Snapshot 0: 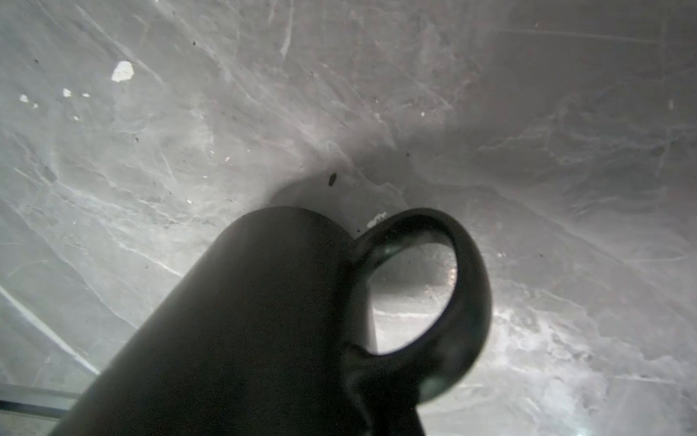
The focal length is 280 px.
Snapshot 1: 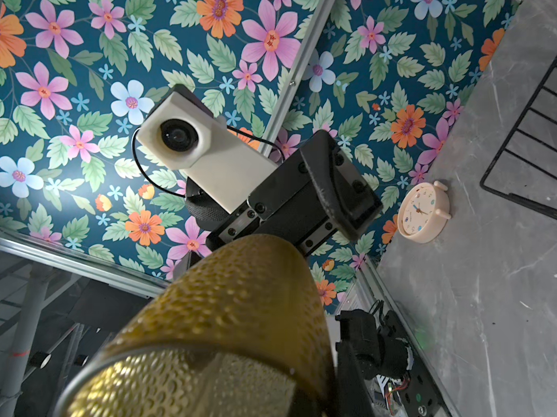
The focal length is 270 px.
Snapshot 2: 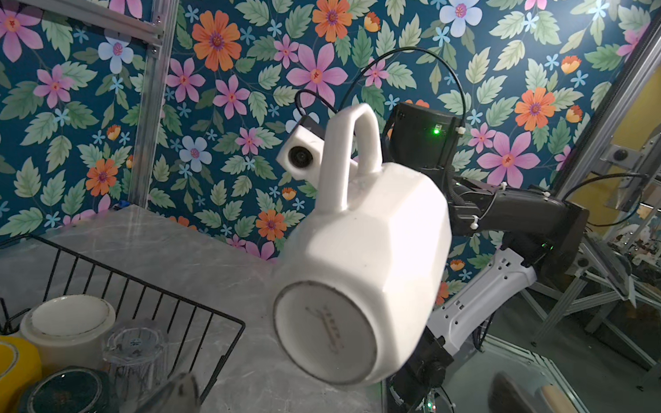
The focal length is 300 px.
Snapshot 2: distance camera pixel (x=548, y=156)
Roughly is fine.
694 millimetres
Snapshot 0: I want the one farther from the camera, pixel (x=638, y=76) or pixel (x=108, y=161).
pixel (x=108, y=161)
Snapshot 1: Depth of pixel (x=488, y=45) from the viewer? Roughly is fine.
582 millimetres
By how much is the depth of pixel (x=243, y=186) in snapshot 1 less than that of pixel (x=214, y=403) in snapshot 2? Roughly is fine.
226 millimetres
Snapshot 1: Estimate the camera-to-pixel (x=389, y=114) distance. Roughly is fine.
648 millimetres
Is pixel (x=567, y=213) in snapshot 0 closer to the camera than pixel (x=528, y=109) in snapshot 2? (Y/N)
Y
